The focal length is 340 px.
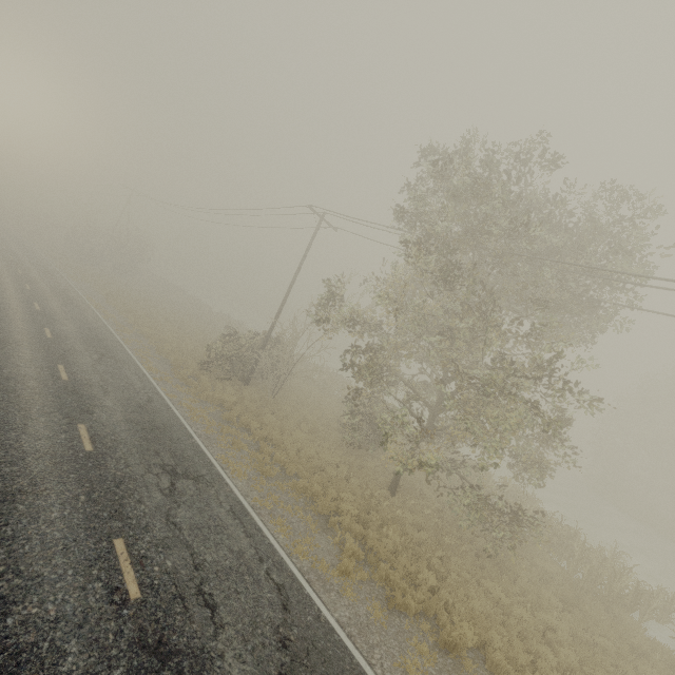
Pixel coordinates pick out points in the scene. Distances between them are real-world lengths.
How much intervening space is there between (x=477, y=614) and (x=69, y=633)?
994 centimetres

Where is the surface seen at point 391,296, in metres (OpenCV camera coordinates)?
(1.86, -1.39, 11.58)

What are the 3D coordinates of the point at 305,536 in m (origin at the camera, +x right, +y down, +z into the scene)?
(-0.97, 6.00, 10.18)

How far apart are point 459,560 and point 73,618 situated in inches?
443

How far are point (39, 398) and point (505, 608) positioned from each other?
1620 centimetres

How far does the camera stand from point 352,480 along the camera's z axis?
14500 mm

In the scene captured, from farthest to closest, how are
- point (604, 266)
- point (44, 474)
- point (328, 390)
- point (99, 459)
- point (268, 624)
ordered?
point (328, 390) → point (604, 266) → point (99, 459) → point (44, 474) → point (268, 624)

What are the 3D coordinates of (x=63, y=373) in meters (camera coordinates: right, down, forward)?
(-10.76, 1.43, 13.27)

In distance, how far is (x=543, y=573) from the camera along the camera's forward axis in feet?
44.0

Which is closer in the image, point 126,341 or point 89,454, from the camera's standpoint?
point 89,454

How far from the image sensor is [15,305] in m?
18.6

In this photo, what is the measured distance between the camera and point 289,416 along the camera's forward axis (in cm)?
1969

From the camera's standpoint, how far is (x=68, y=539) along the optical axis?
6770 mm

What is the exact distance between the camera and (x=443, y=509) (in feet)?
52.6

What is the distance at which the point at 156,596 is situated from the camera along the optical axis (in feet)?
20.9

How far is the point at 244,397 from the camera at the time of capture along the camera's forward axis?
18.3m

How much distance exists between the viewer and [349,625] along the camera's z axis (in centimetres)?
776

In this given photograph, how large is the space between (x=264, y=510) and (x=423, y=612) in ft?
17.1

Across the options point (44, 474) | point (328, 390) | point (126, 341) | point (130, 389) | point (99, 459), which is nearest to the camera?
point (44, 474)

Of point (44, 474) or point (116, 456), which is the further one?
point (116, 456)

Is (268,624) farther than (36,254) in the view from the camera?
No
